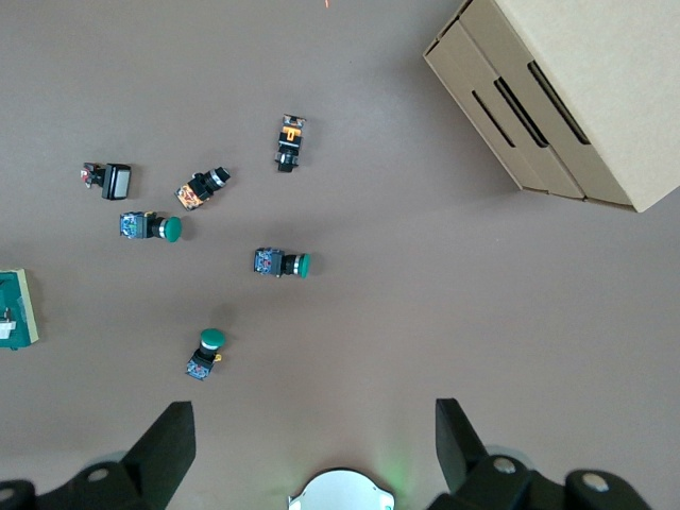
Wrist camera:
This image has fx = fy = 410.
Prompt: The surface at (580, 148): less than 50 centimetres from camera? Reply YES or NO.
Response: YES

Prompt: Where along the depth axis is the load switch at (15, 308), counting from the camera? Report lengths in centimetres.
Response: 61.9 centimetres

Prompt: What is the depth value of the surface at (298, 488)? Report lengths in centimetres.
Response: 73.4 centimetres

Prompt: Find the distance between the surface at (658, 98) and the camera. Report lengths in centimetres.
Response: 34.1 centimetres

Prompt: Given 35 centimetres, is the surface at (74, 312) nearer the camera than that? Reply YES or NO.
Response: NO

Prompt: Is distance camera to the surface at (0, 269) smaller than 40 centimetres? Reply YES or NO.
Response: NO

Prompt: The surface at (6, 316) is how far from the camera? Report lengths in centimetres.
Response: 61.1 centimetres

